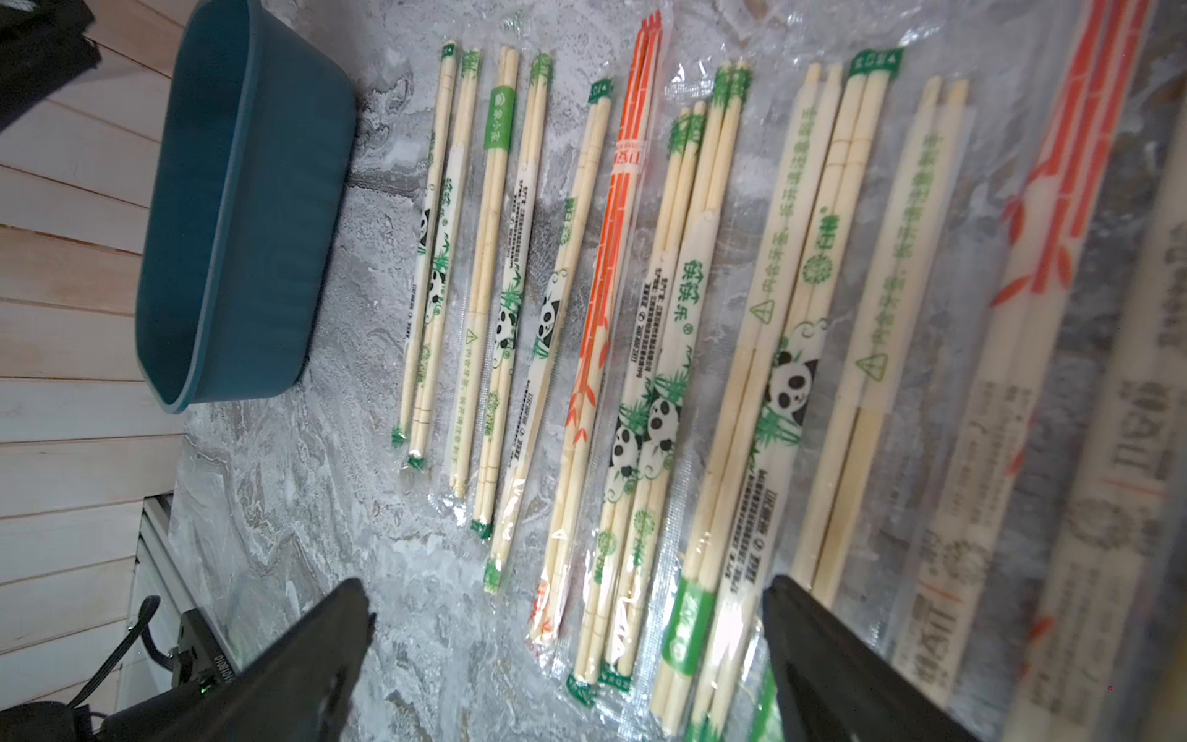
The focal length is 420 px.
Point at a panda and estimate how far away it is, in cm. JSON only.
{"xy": [665, 413], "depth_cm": 14.2}
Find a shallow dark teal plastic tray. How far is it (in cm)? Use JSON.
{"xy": [257, 137], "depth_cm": 23.2}
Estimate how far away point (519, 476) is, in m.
0.179
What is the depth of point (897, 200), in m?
0.112
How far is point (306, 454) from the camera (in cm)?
29.1
